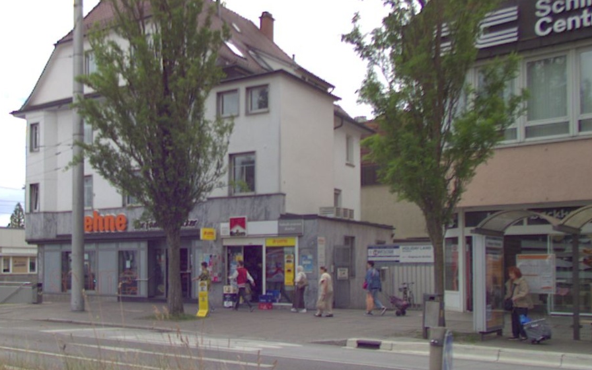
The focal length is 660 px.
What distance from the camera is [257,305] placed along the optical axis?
25434 millimetres

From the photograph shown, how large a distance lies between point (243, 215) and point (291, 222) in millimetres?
1972

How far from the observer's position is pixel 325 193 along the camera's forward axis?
90.9 feet

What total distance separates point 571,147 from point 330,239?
812cm

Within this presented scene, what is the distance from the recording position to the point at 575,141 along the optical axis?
19.2 m

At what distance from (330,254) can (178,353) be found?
1283cm

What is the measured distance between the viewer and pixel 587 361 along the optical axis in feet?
39.8

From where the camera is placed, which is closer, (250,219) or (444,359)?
(444,359)

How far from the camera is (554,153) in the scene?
766 inches

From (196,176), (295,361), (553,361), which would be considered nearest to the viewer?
(295,361)

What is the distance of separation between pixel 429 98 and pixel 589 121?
631 centimetres

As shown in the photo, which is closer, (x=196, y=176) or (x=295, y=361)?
(x=295, y=361)

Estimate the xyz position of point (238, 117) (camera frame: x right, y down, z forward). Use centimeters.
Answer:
(-216, -244, 2499)

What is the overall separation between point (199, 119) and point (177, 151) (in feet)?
6.38

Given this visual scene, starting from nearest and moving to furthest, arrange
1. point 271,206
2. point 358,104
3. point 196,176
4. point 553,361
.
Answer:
point 553,361 → point 358,104 → point 196,176 → point 271,206

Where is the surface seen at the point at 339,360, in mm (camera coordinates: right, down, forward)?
(737, 2955, 11642)

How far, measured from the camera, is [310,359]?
11.9 metres

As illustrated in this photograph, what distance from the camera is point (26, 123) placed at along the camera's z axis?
31256 mm

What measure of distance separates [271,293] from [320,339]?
8.54m

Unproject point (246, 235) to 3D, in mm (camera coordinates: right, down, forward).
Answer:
(-1811, 1781, 24268)

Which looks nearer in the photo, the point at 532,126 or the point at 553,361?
the point at 553,361

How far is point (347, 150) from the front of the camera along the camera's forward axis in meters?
38.6

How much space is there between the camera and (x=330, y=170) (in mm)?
28309
